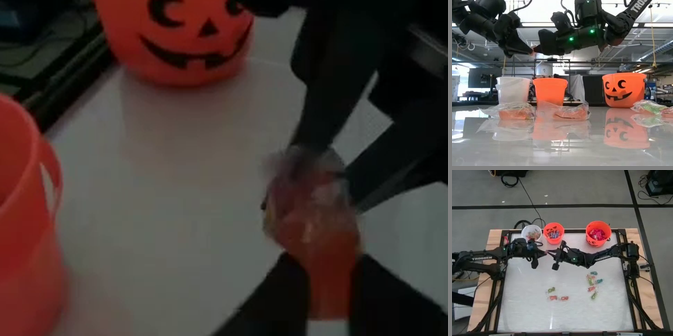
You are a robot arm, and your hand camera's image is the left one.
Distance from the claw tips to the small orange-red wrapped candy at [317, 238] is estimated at 15 millimeters.
